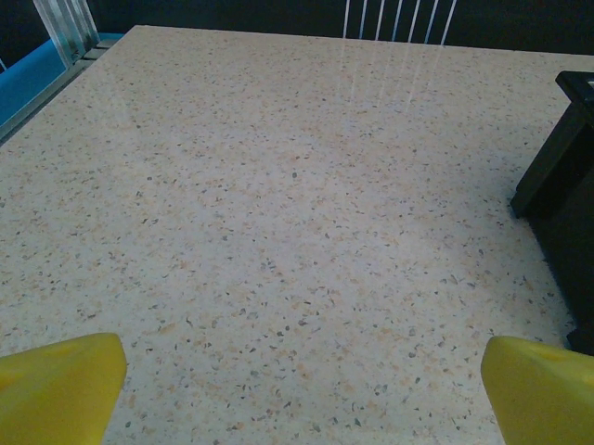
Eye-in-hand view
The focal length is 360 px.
From this vantage point, how far off is the black bin near 566,185?
[1] 33.2 centimetres
[2] 18.9 centimetres
2
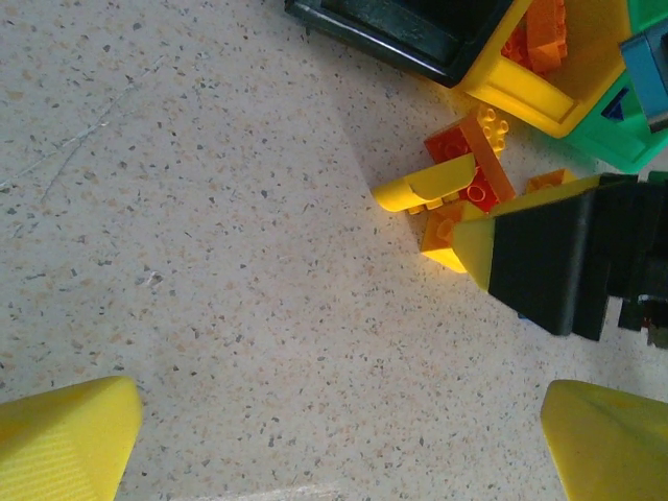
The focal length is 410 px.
From this vantage point, how far off is the curved yellow brick near 427,187?
[1] 38.9 centimetres
[2] 23.1 centimetres
2
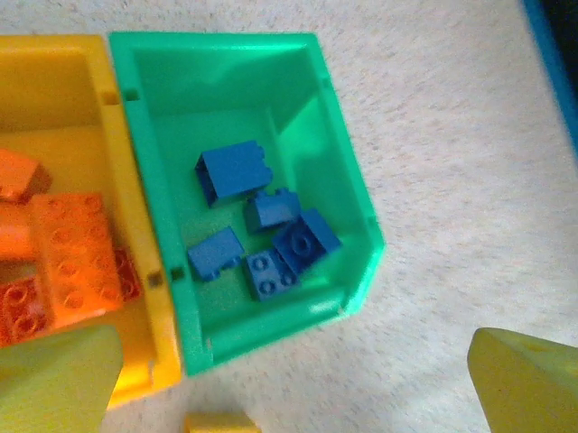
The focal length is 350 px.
From this vantage point, how far off is the green bin near 359,203?
[1] 20.5 centimetres
[2] 43.7 centimetres
1
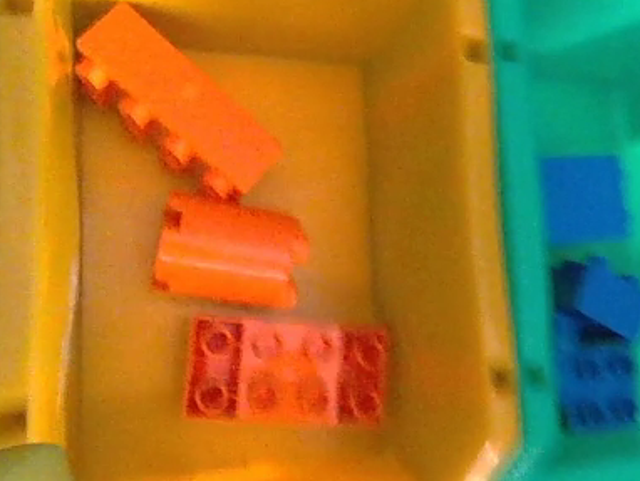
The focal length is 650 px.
From this vantage point, how far off is pixel 106,396?
[1] 21.0 centimetres
[2] 82.2 centimetres
[3] 41.6 centimetres
1
